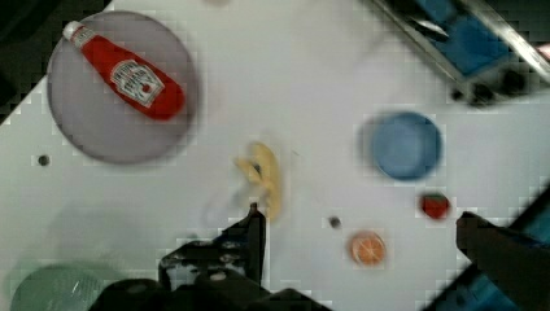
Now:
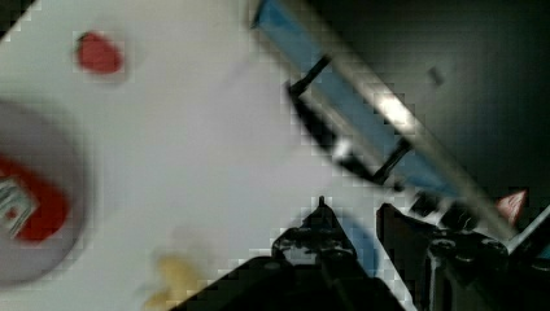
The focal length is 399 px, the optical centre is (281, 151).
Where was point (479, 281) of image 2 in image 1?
on the gripper
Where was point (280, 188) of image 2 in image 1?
hidden
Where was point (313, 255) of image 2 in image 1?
on the gripper
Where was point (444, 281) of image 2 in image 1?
on the gripper
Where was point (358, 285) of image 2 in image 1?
on the gripper
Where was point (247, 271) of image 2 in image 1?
on the gripper
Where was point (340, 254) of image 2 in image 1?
on the gripper
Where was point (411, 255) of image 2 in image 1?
on the gripper
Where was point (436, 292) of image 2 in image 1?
on the gripper
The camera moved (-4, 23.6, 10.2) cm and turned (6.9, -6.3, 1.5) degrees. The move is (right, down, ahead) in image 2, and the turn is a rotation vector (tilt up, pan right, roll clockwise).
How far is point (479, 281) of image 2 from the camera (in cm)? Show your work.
Match in image 1: it moves with the camera, so can't triangulate
Estimated depth ~ 9.8 cm
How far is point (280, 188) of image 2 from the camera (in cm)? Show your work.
Match in image 1: hidden, so can't triangulate
Estimated depth ~ 51.9 cm
